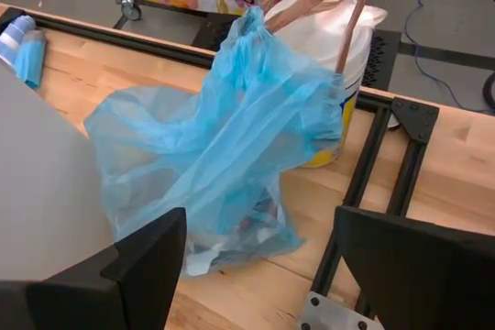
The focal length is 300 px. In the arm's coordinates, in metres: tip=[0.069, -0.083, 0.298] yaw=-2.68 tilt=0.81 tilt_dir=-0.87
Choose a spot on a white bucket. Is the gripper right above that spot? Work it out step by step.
White bucket: at (355, 46)
Going straight down, the gripper lands at: (296, 275)
Gap right in the picture ≈ 0.073 m
Gap up in the picture ≈ 0.173 m
Picture right, in the arm's axes = (cos(yaw), sin(yaw)) = (cos(-2.68), sin(-2.68)) = (-0.895, -0.445)
Picture up, in the arm's axes = (-sin(yaw), cos(yaw)) = (0.445, -0.895)
Move = gap right × picture right + gap up × picture up = 0.073 × (-0.895, -0.445) + 0.173 × (0.445, -0.895) = (0.012, -0.187) m
Target = tip + move = (0.069, -0.083) + (0.012, -0.187) = (0.081, -0.270) m
Distance to move = √(0.012² + (-0.187)²) = 0.187 m
Lined up (within 0.02 m)? 0.187 ≥ 0.02, so no
